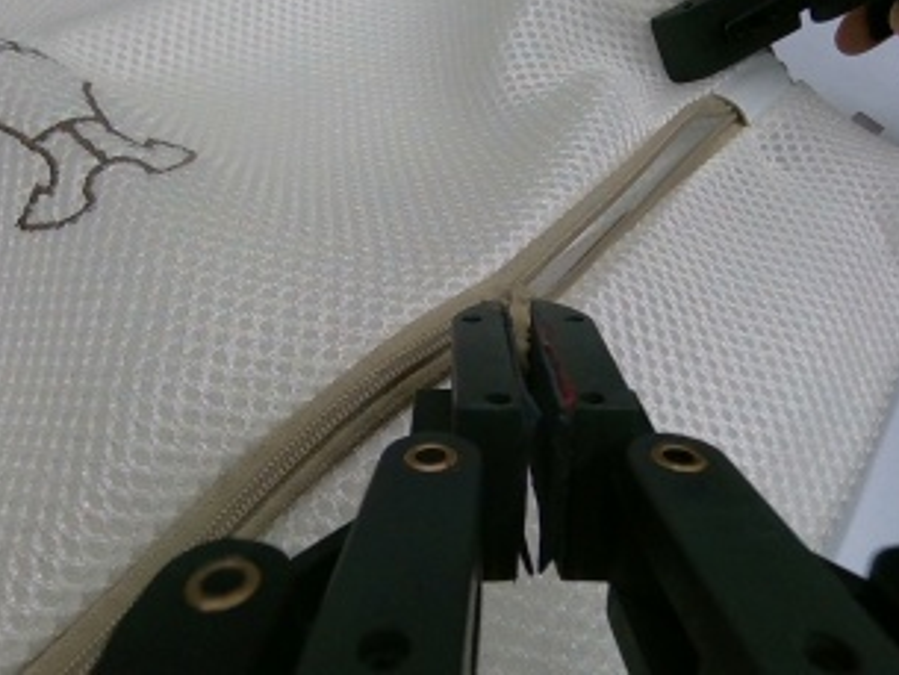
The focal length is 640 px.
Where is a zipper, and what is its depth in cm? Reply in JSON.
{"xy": [369, 396], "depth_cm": 12.1}
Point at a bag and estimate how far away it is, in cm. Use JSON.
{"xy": [196, 175], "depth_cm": 18.3}
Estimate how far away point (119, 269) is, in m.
0.154
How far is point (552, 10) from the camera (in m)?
0.226
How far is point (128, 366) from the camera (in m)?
0.129
